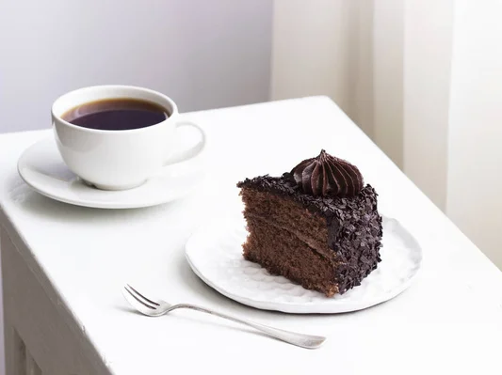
distance camera the slice of chocolate cake
Approximately 979 millimeters
Would the white coffee cup go between two walls 190 millimeters apart? Answer yes or no.
Yes
how wide would u say the slice of chocolate cake is
Approximately 94 millimeters
Can u tell how long the white ceramic plate at <287, 293> is
Approximately 164 millimeters
Figure out the length of the metal fork.
Approximately 144 millimeters
